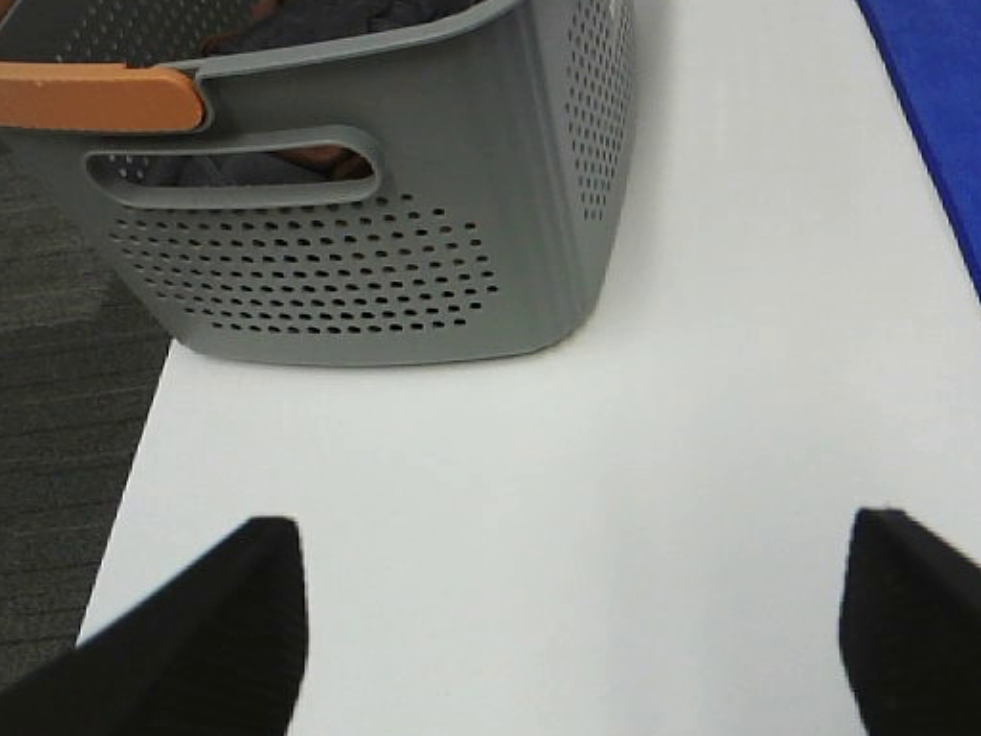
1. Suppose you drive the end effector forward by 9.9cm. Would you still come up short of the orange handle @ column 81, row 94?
Yes
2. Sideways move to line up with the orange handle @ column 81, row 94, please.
Around 6.5in to the left.
